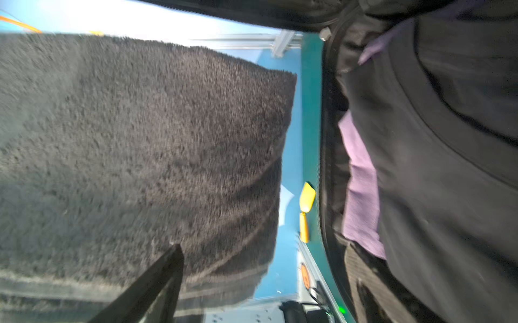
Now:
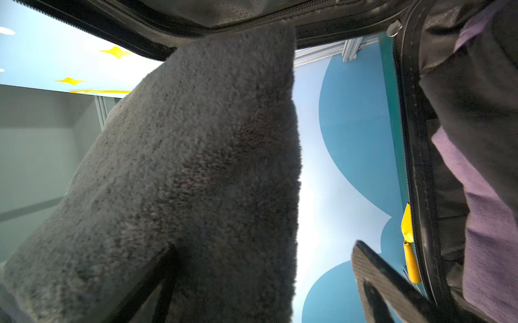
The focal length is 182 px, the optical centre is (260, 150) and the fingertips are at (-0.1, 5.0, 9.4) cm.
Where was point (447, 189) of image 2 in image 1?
[341, 163]
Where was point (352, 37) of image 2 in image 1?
[292, 28]
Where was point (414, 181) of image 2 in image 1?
[323, 156]
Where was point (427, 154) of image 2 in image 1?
[333, 137]
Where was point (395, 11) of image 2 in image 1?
[328, 19]
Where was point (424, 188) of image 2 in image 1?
[329, 162]
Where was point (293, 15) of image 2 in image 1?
out of view
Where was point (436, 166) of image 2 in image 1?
[337, 146]
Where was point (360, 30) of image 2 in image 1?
[300, 25]
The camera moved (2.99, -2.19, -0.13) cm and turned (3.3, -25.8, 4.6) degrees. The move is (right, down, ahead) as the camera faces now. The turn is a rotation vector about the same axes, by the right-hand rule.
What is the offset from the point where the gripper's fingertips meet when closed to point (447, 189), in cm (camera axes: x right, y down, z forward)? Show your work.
Match in image 1: (341, 163)
Lens distortion: small
Corrected for the turn = (341, 163) rotated by (-3.3, 25.8, -4.6) degrees = (478, 168)
Shift in x = 478 - 447 = 31 px
Pixels from centre = 478 - 260 = 218 px
Depth = (focal length * move right - pixels from centre * move ahead) / shift = (182 * 2.99 - 218 * (-0.13)) / 31 = (544.18 - (-28.34)) / 31 = 572.52 / 31 = 18.5 cm
Right of the camera ≈ 19.1 cm
Down from the camera ≈ 3.7 cm
From the fingertips = (right, down, depth) - fingertips = (19.1, 3.7, 18.5) - (-0.1, 5.0, 9.4) = (19.2, -1.3, 9.1) cm
Between the fingers? no
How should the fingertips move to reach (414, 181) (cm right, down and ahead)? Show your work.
Match in image 1: (323, 156)
Lens distortion: small
Corrected for the turn = (323, 156) rotated by (-3.3, 25.8, -4.6) degrees = (443, 160)
Shift in x = 443 - 414 = 29 px
Pixels from centre = 443 - 260 = 183 px
Depth = (focal length * move right - pixels from centre * move ahead) / shift = (182 * 2.99 - 183 * (-0.13)) / 29 = (544.18 - (-23.79)) / 29 = 567.97 / 29 = 19.6 cm
Right of the camera ≈ 16.7 cm
Down from the camera ≈ 3.1 cm
From the fingertips = (right, down, depth) - fingertips = (16.7, 3.1, 19.6) - (-0.1, 5.0, 9.4) = (16.8, -1.9, 10.2) cm
Between the fingers? no
